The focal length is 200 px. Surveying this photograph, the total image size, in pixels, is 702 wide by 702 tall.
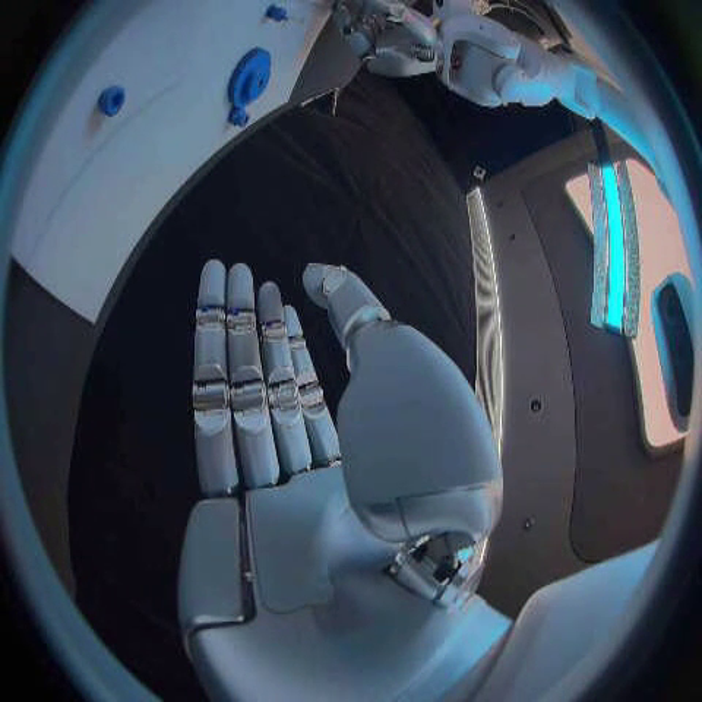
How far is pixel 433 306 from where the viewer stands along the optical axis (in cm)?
107.7

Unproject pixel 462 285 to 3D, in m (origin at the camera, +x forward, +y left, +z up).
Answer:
(1.392, -0.947, 0.415)

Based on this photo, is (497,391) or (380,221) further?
(497,391)

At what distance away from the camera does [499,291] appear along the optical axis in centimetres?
151.9

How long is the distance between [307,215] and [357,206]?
278 millimetres

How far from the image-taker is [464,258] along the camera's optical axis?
1.516 m

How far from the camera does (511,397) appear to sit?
118.9 cm

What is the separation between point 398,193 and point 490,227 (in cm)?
157.2

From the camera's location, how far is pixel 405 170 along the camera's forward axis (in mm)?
1128

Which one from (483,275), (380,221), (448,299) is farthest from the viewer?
(483,275)

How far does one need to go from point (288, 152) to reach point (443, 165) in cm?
197.6

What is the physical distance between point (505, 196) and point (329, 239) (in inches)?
91.65

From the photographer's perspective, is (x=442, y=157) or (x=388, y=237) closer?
(x=388, y=237)

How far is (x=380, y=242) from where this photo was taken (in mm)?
877

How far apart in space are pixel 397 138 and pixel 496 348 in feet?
5.241

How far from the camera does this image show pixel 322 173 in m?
0.715

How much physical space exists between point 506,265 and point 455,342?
1.095 m

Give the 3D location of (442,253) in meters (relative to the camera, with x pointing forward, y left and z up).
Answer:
(1.245, -0.693, 0.553)

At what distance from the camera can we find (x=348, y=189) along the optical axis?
79.6cm

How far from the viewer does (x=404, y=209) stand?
103.3 cm

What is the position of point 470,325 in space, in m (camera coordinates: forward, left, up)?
(1.388, -0.999, 0.158)

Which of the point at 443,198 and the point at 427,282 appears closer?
the point at 427,282

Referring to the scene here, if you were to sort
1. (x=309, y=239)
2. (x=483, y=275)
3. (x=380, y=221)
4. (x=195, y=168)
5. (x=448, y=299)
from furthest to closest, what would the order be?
(x=483, y=275), (x=448, y=299), (x=380, y=221), (x=309, y=239), (x=195, y=168)
